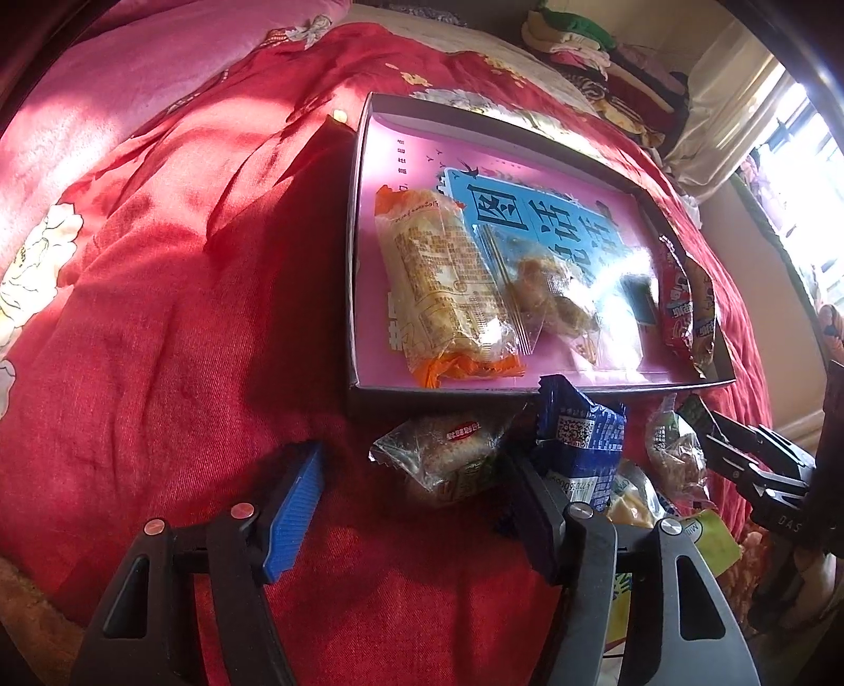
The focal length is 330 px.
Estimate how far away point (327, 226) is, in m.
0.147
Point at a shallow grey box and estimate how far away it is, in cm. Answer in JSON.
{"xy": [352, 296], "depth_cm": 11.3}
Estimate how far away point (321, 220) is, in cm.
14.7
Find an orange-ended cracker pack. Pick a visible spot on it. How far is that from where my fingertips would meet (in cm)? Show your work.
Where the fingertips would meet: at (415, 446), depth ≈ 13.1 cm
Orange-ended cracker pack: at (441, 285), depth ≈ 12.6 cm
Forward = object depth - fingertip depth = 12.6 - 13.1 = -0.5 cm
Right of the fingertips ≈ 1.0 cm
Down from the fingertips ≈ -6.5 cm
Distance = √(forward² + right² + down²) = √((-0.5)² + 1.0² + (-6.5)²) = 6.6 cm
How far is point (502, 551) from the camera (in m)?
0.117
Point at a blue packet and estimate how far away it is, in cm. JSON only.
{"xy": [581, 449], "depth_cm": 9.6}
